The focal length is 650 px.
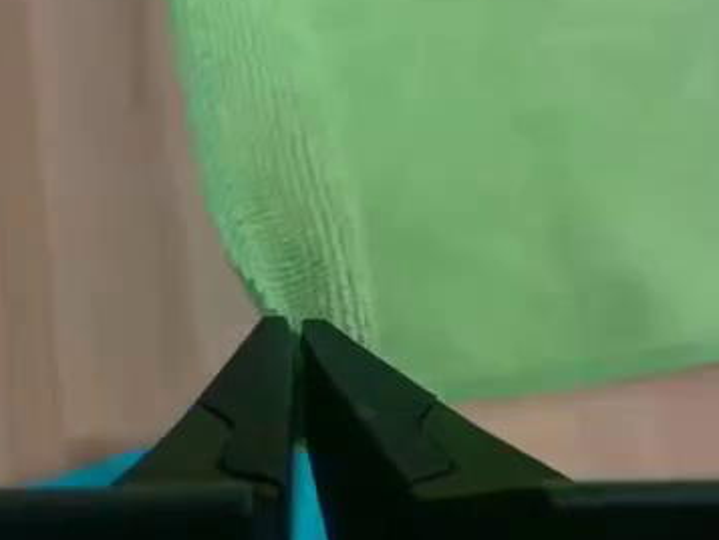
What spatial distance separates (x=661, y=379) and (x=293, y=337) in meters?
0.114

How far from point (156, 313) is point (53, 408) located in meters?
0.040

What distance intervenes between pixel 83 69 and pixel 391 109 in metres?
0.103

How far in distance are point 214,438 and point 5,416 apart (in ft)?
0.476

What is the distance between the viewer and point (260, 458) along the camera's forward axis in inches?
2.45

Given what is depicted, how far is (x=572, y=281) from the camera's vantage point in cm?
17.9

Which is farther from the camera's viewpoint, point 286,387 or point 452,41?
point 452,41

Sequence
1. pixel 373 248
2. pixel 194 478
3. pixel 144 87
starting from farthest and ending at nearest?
pixel 144 87 → pixel 373 248 → pixel 194 478

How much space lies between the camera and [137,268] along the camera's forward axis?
186mm

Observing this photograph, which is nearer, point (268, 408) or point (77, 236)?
point (268, 408)

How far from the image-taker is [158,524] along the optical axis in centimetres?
3.4

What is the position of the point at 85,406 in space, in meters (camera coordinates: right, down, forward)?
(-0.077, 0.039, 0.178)

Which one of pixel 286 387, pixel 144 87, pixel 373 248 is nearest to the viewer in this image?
pixel 286 387

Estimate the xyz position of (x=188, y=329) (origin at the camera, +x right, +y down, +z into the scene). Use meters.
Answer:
(-0.048, 0.017, 0.181)

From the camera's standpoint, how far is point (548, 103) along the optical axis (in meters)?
0.189

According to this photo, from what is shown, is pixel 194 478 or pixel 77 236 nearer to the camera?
pixel 194 478

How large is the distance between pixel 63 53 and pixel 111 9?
22 mm

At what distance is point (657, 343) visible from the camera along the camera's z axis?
0.578 ft

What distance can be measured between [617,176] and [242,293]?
0.105 m

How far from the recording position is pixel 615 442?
0.563 ft

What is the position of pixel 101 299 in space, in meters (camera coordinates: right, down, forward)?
(-0.075, 0.009, 0.184)

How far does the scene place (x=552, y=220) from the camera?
0.182 metres

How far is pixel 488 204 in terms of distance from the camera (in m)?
0.182
